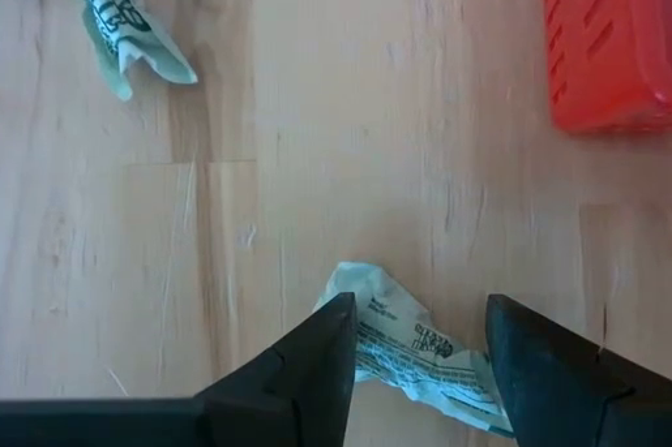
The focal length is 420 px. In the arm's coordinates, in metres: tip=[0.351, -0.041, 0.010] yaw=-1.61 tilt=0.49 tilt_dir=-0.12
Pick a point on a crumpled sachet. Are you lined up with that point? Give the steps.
Crumpled sachet: pixel (407, 351)
Where the gripper would land: (423, 312)
Gap right in the picture ≈ -0.005 m
Gap up in the picture ≈ -0.009 m
Picture right, in the arm's axes = (cos(yaw), sin(yaw)) = (cos(-1.61), sin(-1.61)) = (-0.039, -0.999)
Picture up, in the arm's axes = (-sin(yaw), cos(yaw)) = (0.999, -0.039)
Move = gap right × picture right + gap up × picture up = -0.005 × (-0.039, -0.999) + (-0.009) × (0.999, -0.039) = (-0.009, 0.005) m
Goal = tip + move = (0.351, -0.041) + (-0.009, 0.005) = (0.342, -0.036) m
Length of the move = √((-0.009)² + 0.005²) = 0.010 m
Lined up (within 0.02 m)? 0.010 < 0.02, so yes
